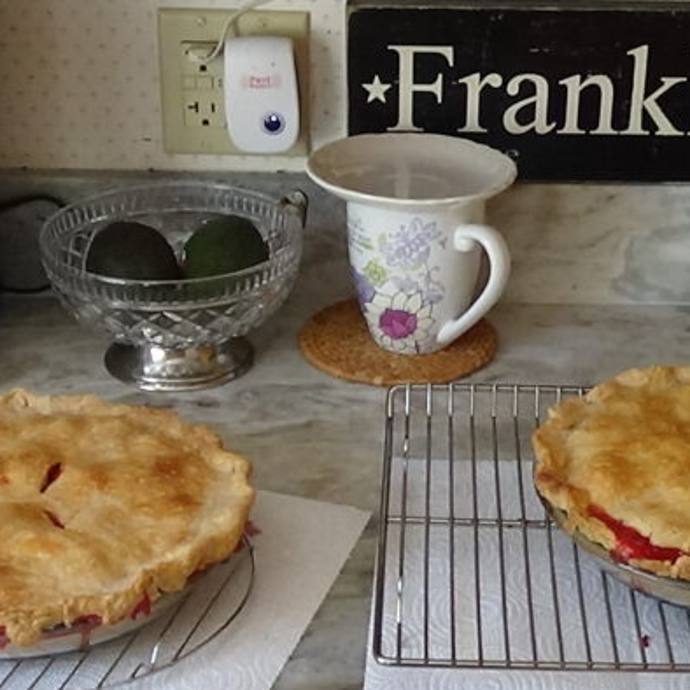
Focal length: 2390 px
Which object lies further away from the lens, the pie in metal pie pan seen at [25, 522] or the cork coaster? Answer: the cork coaster
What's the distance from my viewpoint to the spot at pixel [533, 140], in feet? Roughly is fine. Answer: 5ft
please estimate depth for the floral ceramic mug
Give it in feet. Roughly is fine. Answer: 5ft
